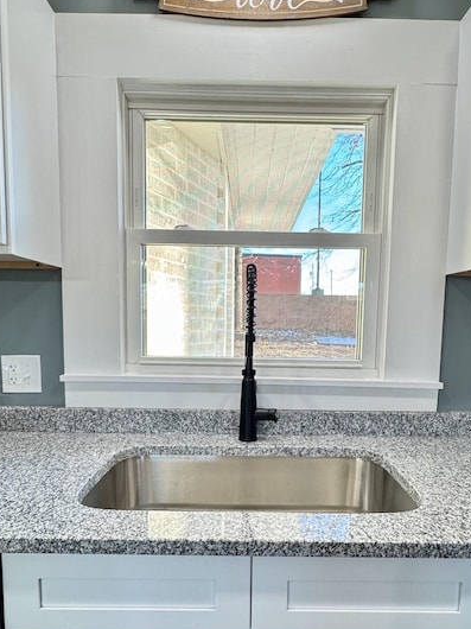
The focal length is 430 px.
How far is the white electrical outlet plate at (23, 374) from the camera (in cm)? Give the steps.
Opposite edges: (1, 374), (41, 374)
Actual span ≈ 13.1 cm
Apparent span = 41 − 1 = 40 px
Depth = focal length × actual span ÷ apparent span = 430 × 13.1 ÷ 40 = 140.8 cm
